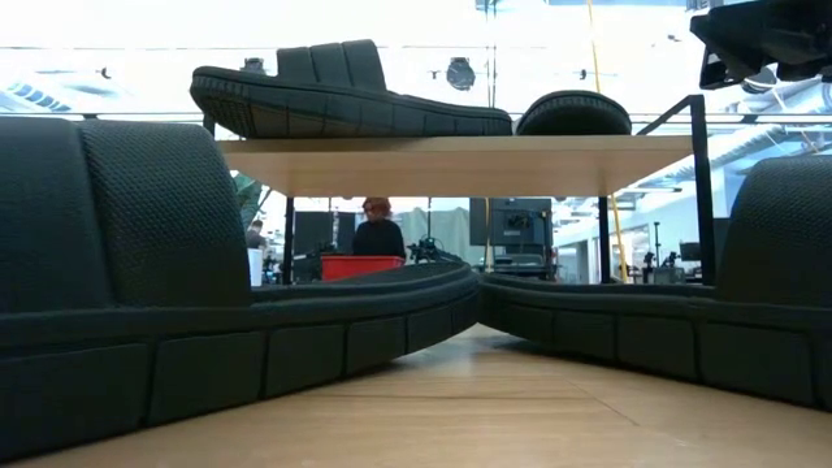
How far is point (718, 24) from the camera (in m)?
0.31
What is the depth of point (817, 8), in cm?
29.7
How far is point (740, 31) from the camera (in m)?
0.31
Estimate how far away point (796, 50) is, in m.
0.30
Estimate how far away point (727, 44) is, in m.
0.33
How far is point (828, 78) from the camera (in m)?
0.35
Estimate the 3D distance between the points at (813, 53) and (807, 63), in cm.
4.6
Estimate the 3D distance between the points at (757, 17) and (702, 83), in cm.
11.4
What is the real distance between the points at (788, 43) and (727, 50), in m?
0.04
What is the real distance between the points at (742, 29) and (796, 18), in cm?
3.8
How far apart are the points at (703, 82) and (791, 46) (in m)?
0.12
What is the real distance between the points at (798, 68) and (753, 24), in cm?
7.4
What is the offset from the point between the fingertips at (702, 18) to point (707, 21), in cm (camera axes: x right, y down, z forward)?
-0.1, 0.5, -0.7
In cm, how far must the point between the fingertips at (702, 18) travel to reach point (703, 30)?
1.2
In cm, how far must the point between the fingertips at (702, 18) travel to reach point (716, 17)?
1.2
